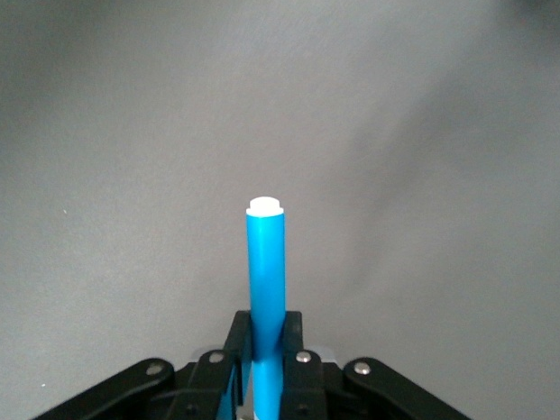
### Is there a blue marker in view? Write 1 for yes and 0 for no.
1

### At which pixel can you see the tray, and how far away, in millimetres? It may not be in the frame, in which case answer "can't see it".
can't see it

